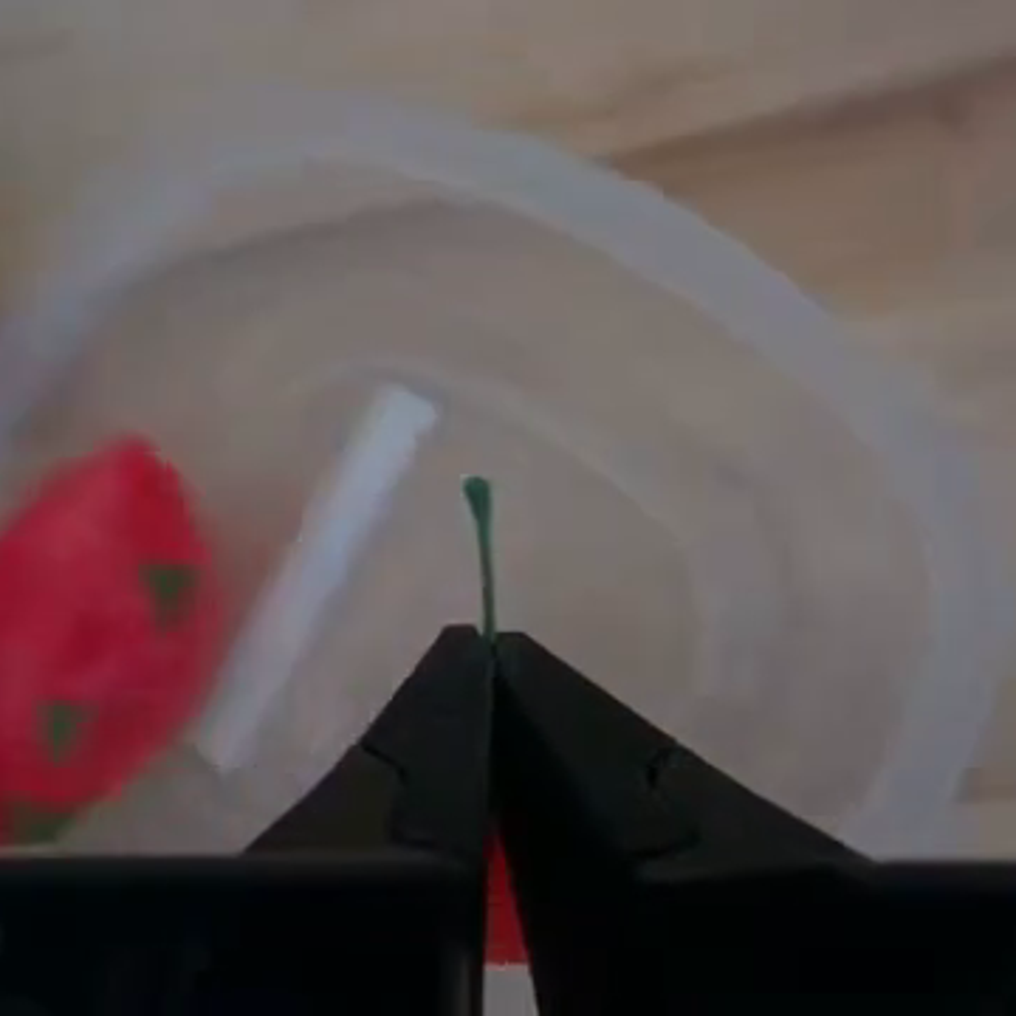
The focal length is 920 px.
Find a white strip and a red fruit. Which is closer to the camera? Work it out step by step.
White strip: pixel (345, 512), depth ≈ 19.5 cm
Red fruit: pixel (74, 650), depth ≈ 15.8 cm
Depths: 15.8 < 19.5
Closer: red fruit
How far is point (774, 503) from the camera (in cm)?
17.9
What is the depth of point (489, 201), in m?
0.195
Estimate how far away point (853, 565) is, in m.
0.175
